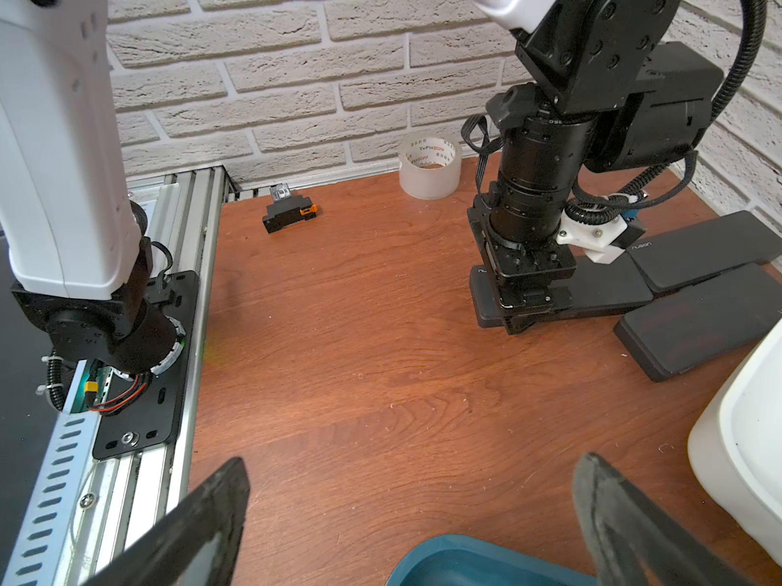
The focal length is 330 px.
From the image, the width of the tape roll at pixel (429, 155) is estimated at 3.5 inches.
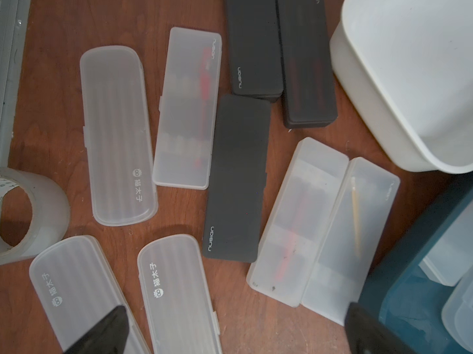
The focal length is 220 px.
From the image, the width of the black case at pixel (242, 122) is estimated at 2.8 inches.
